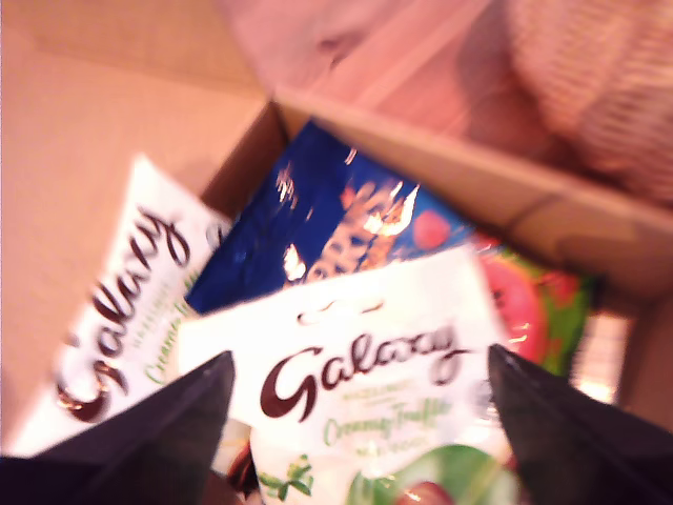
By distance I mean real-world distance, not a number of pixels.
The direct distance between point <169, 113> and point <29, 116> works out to 85 millimetres.
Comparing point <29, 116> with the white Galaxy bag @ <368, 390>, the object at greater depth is point <29, 116>.
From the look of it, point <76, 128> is 245 millimetres from the camera.
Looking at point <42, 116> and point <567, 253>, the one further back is point <42, 116>.
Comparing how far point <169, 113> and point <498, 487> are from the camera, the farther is point <169, 113>.
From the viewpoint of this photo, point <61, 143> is 242 millimetres away.
